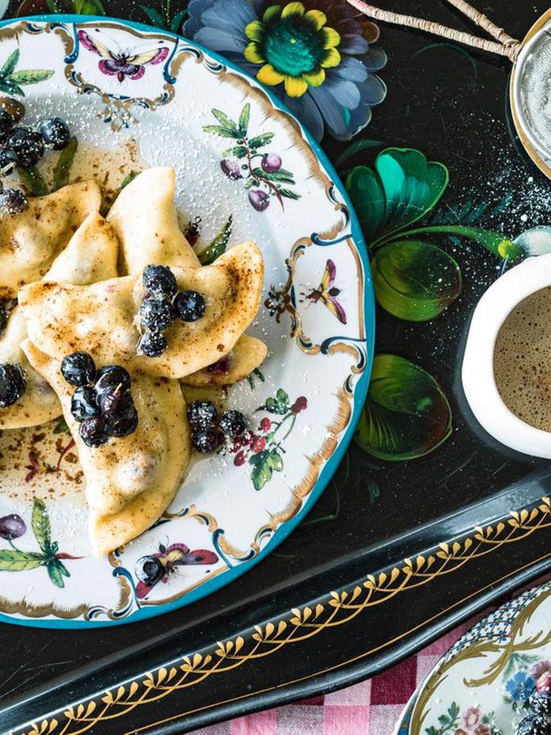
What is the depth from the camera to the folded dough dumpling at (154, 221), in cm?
97.1
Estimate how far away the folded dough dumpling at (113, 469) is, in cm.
97.3
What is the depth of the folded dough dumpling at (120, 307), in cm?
96.2
